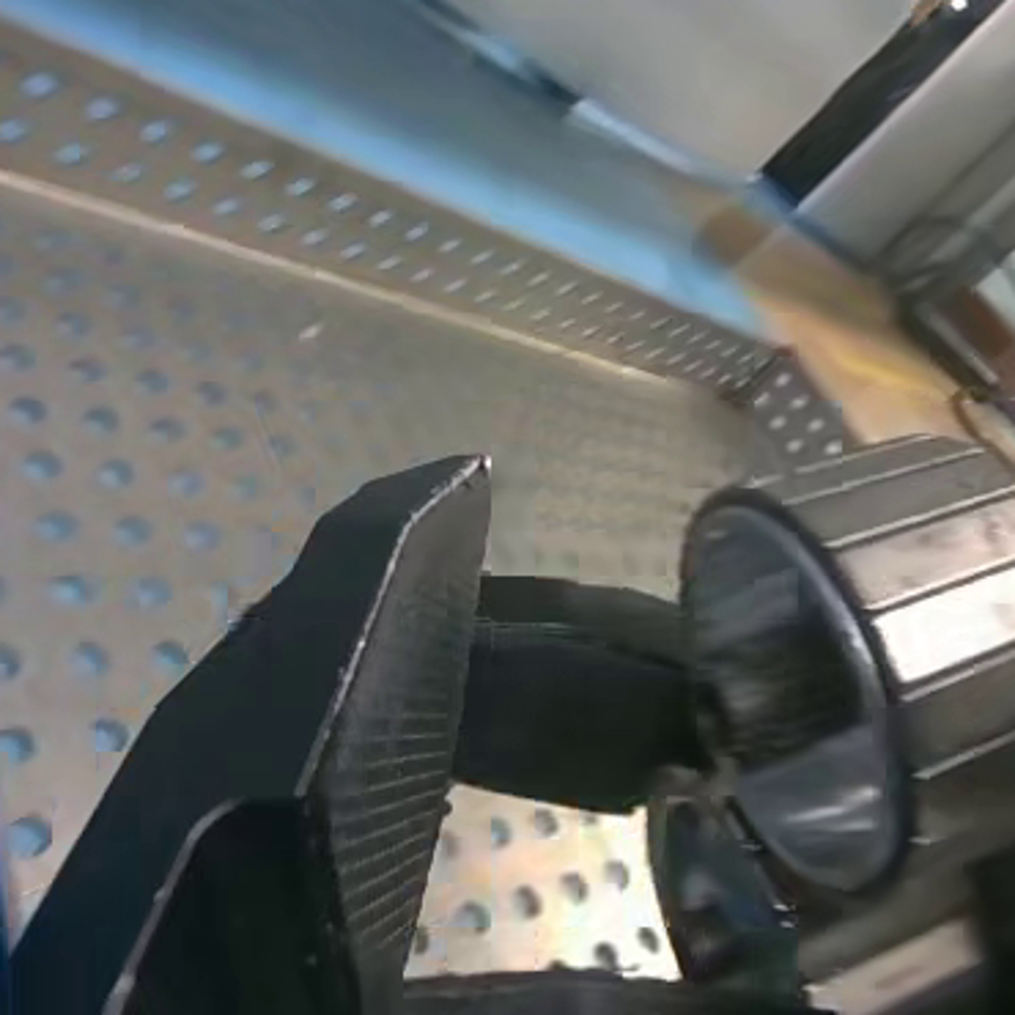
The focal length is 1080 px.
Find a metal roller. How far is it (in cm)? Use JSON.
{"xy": [903, 635], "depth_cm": 8.5}
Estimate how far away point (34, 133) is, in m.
0.253
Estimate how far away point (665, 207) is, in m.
0.720
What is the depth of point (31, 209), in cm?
25.2
